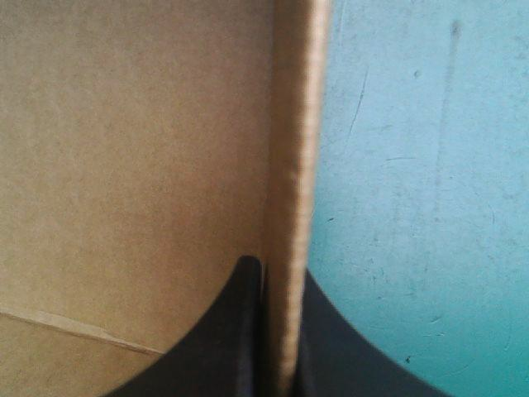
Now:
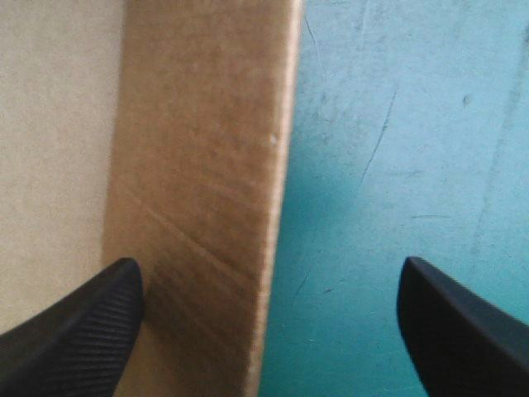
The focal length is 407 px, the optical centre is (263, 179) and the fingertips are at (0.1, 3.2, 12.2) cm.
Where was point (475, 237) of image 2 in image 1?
[436, 172]
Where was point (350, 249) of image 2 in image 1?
[345, 186]
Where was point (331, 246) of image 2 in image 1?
[331, 184]
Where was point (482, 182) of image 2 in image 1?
[436, 131]
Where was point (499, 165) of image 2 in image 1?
[446, 118]
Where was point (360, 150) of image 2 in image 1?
[346, 113]
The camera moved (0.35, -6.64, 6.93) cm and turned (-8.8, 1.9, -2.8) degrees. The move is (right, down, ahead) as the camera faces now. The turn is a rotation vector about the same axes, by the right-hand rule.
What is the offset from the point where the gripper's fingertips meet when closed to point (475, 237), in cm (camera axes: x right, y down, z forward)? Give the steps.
In image 1: (436, 172)
Lens distortion: small
Corrected for the turn = (436, 172) rotated by (8.8, -1.9, 2.8) degrees = (424, 118)
Disparity in y = 118 - 237 = -119 px
Pixels from centre = 118 - 179 = -61 px
Depth = (focal length · move down - pixels from centre · move ahead) / disparity = (407 · (-6.64) - (-61) · 6.93) / (-119) = (-2702.48 - (-422.73)) / (-119) = -2279.75 / (-119) = 19.2 cm
Right of the camera = (x - centre x) · depth / focal length = (475 - 263) · 19.2 / 407 = 10.0 cm
Down from the camera = (y - centre y) · depth / focal length = (237 - 179) · 19.2 / 407 = 2.7 cm
From the fingertips = (right, down, depth) - fingertips = (10.0, 2.7, 19.2) - (0.1, 3.2, 12.2) = (9.9, -0.5, 7.0) cm
Between the fingers? no
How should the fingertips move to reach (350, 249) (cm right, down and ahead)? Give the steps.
In image 1: (345, 186)
Lens distortion: small
Corrected for the turn = (345, 186) rotated by (8.8, -1.9, 2.8) degrees = (333, 127)
Disparity in y = 127 - 249 = -122 px
Pixels from centre = 127 - 179 = -52 px
Depth = (focal length · move down - pixels from centre · move ahead) / disparity = (407 · (-6.64) - (-52) · 6.93) / (-122) = (-2702.48 - (-360.36)) / (-122) = -2342.12 / (-122) = 19.2 cm
Right of the camera = (x - centre x) · depth / focal length = (350 - 263) · 19.2 / 407 = 4.1 cm
Down from the camera = (y - centre y) · depth / focal length = (249 - 179) · 19.2 / 407 = 3.3 cm
From the fingertips = (right, down, depth) - fingertips = (4.1, 3.3, 19.2) - (0.1, 3.2, 12.2) = (4.0, 0.1, 7.0) cm
Between the fingers? no
